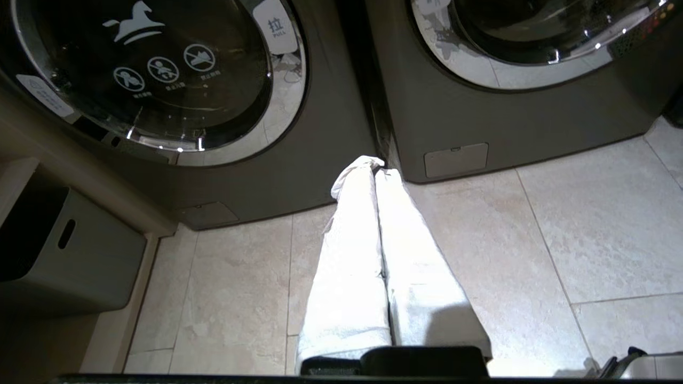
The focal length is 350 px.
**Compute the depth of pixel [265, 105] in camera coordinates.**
28.6 in

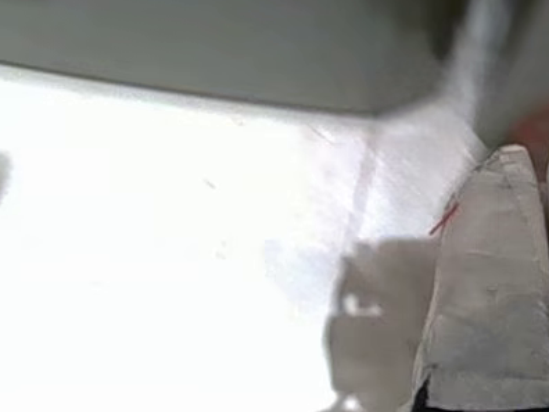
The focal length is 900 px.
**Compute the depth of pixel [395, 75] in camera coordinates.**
24.9 in

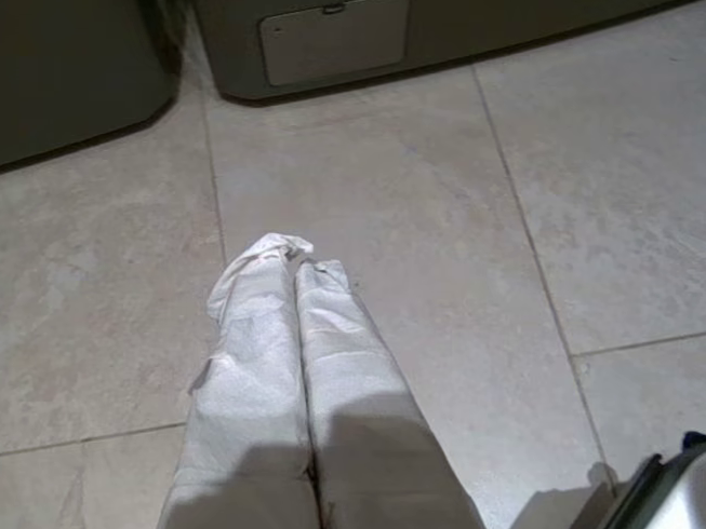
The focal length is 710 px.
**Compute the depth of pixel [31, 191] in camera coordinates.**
34.1 in

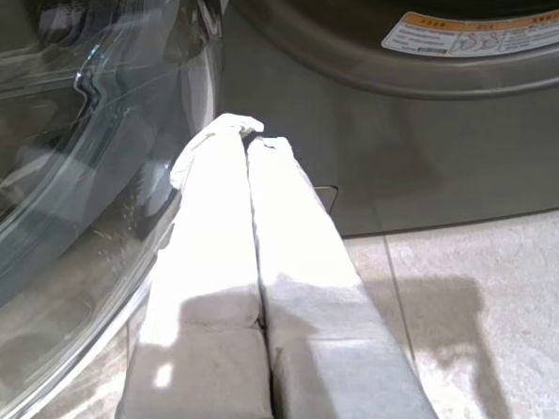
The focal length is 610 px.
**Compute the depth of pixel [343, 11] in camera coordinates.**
20.2 in

